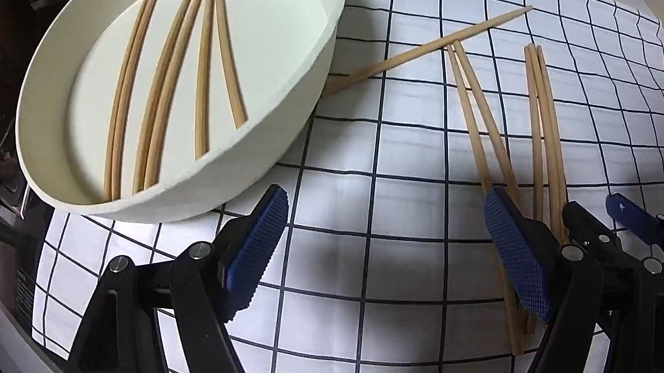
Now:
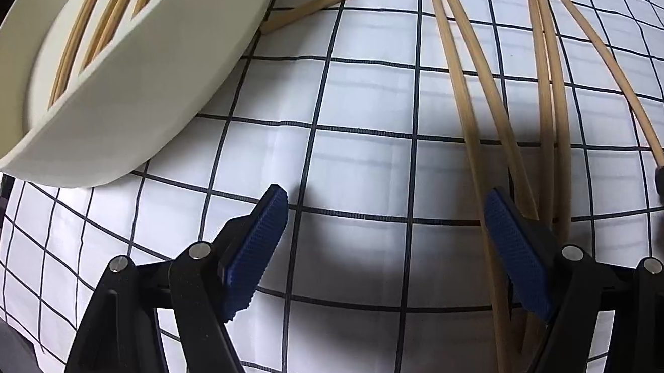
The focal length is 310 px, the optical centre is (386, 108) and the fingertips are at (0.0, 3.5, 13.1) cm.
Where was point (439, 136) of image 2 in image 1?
[464, 181]
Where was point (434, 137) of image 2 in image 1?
[461, 182]
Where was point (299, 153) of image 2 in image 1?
[364, 195]
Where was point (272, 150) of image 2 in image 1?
[341, 193]
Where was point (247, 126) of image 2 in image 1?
[319, 173]
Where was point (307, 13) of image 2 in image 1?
[357, 81]
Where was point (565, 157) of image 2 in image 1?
[551, 194]
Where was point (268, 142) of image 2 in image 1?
[338, 187]
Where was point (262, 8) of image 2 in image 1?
[327, 78]
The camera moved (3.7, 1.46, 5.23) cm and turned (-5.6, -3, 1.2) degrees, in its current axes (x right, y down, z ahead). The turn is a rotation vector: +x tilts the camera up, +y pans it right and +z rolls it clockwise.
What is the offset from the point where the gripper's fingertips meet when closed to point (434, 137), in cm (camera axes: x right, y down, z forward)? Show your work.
Same point in image 1: (461, 182)
Lens distortion: too large to triangulate
Depth ≈ 14.4 cm
Right of the camera = (x − centre x) × depth / focal length = (434 − 386) × 14.4 / 310 = 2.2 cm
Down from the camera = (y − centre y) × depth / focal length = (137 − 108) × 14.4 / 310 = 1.3 cm
Offset = (right, down, depth) − fingertips = (2.2, 1.3, 14.4) − (0.0, 3.5, 13.1) = (2.2, -2.2, 1.3) cm
Between the fingers? no
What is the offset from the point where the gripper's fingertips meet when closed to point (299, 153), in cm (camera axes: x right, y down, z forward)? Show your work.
Same point in image 1: (364, 195)
Lens distortion: small
With the camera's turn undone = (364, 195) rotated by (5.6, 3, -1.2) degrees = (382, 163)
Shift in x = 382 − 299 = 83 px
Pixels from centre = 382 − 386 = -4 px
Depth = (focal length × move right − pixels from centre × move ahead) / shift = (310 × 3.7 − (-4) × 5.23) / 83 = (1147 − (-20.92)) / 83 = 1167.92 / 83 = 14.1 cm
Right of the camera ≈ -4.1 cm
Down from the camera ≈ 2.1 cm
Offset = (right, down, depth) − fingertips = (-4.1, 2.1, 14.1) − (0.0, 3.5, 13.1) = (-4.1, -1.4, 1.0) cm
Between the fingers? maybe
